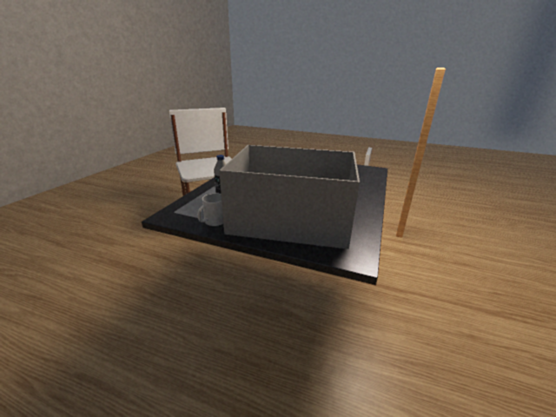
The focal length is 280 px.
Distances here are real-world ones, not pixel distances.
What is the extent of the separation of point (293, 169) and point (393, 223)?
5.143ft

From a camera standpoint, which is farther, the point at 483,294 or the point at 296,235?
the point at 483,294

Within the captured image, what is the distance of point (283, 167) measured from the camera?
1104 millimetres

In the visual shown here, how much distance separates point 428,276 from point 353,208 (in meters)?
1.281

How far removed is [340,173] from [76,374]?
136.0 cm

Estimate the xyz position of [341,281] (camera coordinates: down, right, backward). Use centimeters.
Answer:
(44.4, 38.6, -171.9)

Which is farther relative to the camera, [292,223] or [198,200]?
[198,200]

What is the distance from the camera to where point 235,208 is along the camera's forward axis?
0.880 m

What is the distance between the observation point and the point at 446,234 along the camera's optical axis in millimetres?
2215

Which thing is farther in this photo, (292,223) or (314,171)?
(314,171)

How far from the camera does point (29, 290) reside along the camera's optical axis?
1.613 metres

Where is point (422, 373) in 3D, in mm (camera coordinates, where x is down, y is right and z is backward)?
(707, 618, -1215)

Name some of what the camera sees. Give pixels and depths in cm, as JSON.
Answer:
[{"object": "mug", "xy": [211, 209], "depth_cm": 95.1}]

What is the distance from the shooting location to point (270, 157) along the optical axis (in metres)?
1.097

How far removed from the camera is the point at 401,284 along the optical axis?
170.7 cm

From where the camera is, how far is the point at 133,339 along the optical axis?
1.343 metres

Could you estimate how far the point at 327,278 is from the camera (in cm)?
174.5

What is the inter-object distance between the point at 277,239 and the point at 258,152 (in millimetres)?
376
